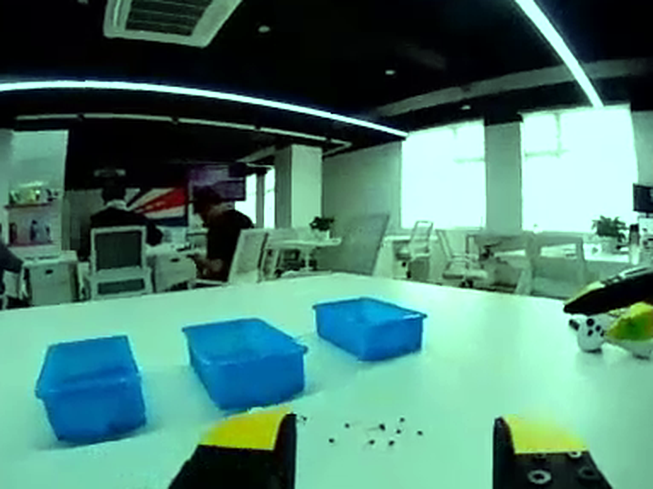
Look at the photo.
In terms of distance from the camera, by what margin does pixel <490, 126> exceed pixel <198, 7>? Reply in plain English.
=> Seen from the camera, pixel <490, 126> lies further off than pixel <198, 7> by about 232.9 cm.
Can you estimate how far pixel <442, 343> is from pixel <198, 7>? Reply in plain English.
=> Going straight from pixel <198, 7> to pixel <442, 343> covers 250.8 cm.
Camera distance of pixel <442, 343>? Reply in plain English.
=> Pixel <442, 343> is at a depth of 54.6 cm.
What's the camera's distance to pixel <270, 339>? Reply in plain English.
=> The camera is separated from pixel <270, 339> by 49.3 cm.
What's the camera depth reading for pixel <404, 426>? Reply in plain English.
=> Pixel <404, 426> appears at a camera distance of 31.1 cm.
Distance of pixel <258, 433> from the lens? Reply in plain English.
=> Pixel <258, 433> lies at roughly 9.2 cm from the camera.
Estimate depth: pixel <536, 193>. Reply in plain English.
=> Pixel <536, 193> lies at roughly 391.2 cm from the camera.
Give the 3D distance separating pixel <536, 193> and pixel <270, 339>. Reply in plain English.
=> Going straight from pixel <536, 193> to pixel <270, 339> covers 441.6 cm.
